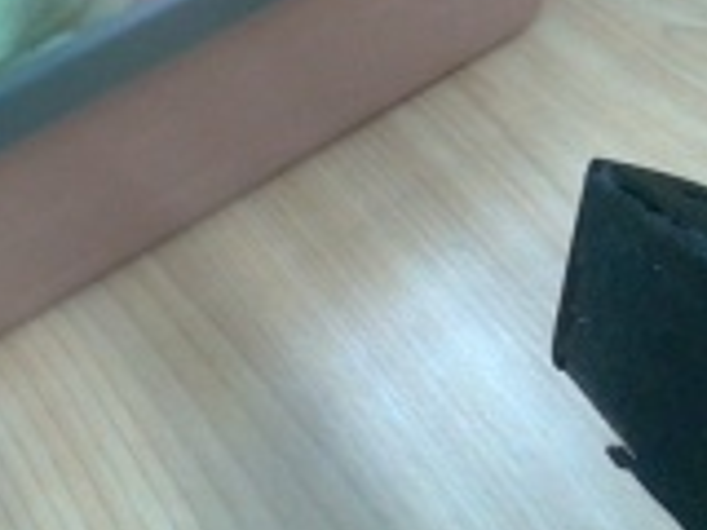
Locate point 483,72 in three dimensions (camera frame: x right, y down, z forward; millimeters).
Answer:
(36, -55, 286)

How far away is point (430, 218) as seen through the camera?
0.260 meters

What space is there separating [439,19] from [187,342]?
0.105 meters

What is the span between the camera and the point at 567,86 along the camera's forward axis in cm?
28.4

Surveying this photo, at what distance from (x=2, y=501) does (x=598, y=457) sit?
0.133 metres

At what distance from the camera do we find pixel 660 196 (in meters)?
0.091

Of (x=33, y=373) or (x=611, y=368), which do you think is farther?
(x=33, y=373)

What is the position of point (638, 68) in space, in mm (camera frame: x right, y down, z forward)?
(77, -55, 288)

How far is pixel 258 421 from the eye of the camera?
0.230m

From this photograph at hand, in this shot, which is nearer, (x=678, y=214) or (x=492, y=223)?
(x=678, y=214)

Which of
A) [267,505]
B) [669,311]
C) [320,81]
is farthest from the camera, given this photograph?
[320,81]

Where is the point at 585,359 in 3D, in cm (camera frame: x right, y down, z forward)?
(2.1, 0.9, 10.1)

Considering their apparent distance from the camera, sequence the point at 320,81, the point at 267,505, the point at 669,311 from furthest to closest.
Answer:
1. the point at 320,81
2. the point at 267,505
3. the point at 669,311

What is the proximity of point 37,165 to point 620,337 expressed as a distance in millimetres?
135

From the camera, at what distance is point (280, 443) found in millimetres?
227

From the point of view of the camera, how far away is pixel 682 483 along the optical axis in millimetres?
89

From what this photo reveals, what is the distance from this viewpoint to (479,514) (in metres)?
0.221

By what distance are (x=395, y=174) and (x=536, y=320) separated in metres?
0.053

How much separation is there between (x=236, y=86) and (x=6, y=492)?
10.9 cm

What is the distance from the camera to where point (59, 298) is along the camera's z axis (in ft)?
0.789

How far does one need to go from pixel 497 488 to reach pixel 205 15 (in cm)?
11.9

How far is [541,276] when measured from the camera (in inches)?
9.92
